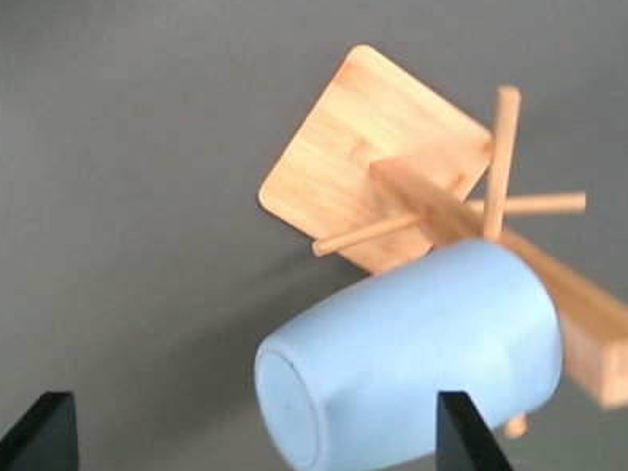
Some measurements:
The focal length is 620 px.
- How far apart are the cup seen at <411, 359> and the spot at <486, 146> in real space, point to point? Round it. Answer in a sentence.
- The straight-line distance between the cup seen at <411, 359> and the spot at <486, 146> is 35 cm.
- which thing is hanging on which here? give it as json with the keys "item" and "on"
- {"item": "light blue cup", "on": "wooden rack with pegs"}
- Which is further into the scene, the cup seen at <411, 359> or the spot at <486, 146>? Answer in a sentence.
- Between the cup seen at <411, 359> and the spot at <486, 146>, the object deeper in the scene is the spot at <486, 146>.
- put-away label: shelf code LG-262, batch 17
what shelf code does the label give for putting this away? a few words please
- shelf code LG-262
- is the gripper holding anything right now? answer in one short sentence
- no, its jaws are open and nothing is gripped between them.
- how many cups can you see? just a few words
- just one
